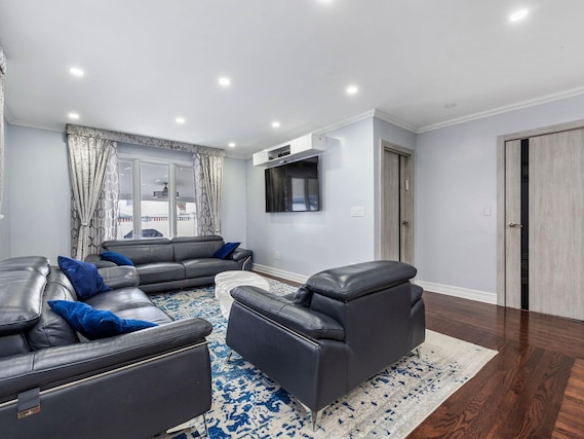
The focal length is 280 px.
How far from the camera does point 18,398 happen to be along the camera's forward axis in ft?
3.16

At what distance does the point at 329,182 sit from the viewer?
4269 mm

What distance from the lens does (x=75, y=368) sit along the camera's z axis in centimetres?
106

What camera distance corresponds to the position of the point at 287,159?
488 centimetres

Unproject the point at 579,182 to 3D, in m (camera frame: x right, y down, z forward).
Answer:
(3.13, -0.40, 3.03)

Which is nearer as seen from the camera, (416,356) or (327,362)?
(327,362)

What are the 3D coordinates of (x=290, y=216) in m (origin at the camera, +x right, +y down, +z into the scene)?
(-0.02, -0.06, 5.04)

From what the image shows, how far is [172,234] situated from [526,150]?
5.65m

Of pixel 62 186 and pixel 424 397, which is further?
pixel 62 186

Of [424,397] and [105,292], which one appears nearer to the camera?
[424,397]

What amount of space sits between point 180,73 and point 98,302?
218 cm

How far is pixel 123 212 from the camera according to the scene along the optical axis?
15.9 feet

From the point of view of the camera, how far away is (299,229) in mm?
4872

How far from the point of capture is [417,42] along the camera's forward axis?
7.21 feet

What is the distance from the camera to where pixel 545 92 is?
307cm

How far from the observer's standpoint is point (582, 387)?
73.0 inches

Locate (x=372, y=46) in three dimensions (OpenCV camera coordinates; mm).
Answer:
(649, -1402, 2254)

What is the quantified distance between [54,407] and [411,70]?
3310 millimetres

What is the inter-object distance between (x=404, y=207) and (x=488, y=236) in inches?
45.6

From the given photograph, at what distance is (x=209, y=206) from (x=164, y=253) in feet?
4.37

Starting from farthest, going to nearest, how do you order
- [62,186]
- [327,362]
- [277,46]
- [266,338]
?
1. [62,186]
2. [277,46]
3. [266,338]
4. [327,362]

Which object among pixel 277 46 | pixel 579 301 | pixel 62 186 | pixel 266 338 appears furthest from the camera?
pixel 62 186

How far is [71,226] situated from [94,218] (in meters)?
0.34
